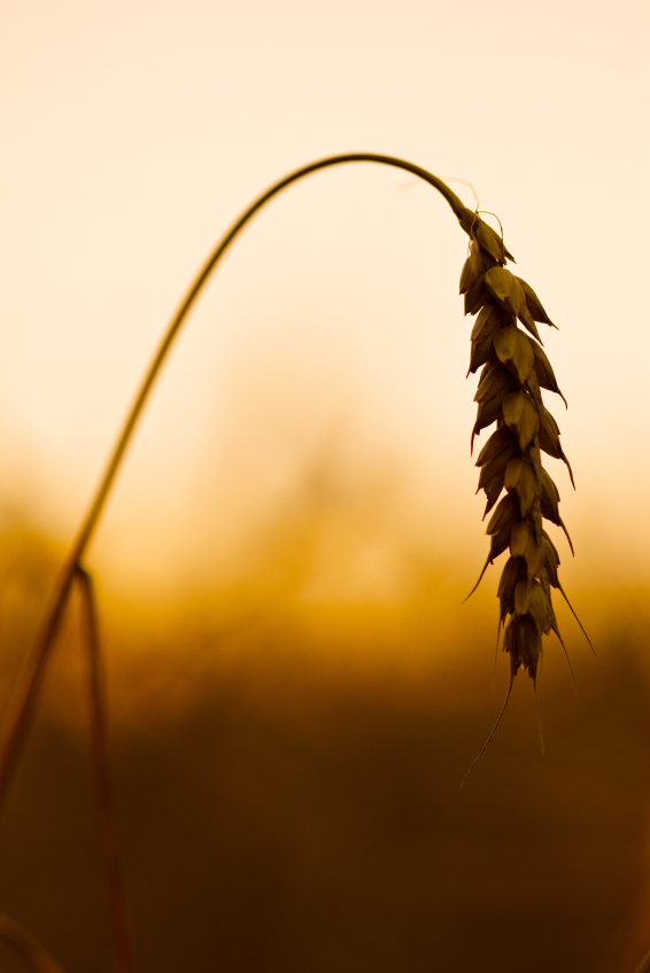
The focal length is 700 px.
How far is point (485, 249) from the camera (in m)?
0.120
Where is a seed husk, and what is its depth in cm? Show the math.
Pixel: (544, 370)
Edges: (526, 336), (567, 406)
Size in the image = √((567 − 526)² + (406 − 336)²) = 81 px
True size ≈ 1.4 cm
Depth = focal length × true size ÷ size in the image = 700 × 1.4 ÷ 81 = 12.1 cm
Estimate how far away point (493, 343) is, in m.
0.121
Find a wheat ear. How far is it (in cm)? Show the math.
Pixel: (516, 442)
Edges: (479, 217), (484, 749)
Size in the image = √((484 − 479)² + (749 − 217)²) = 532 px
True size ≈ 8.9 cm
Depth = focal length × true size ÷ size in the image = 700 × 8.9 ÷ 532 = 11.7 cm
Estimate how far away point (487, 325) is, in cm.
11.9
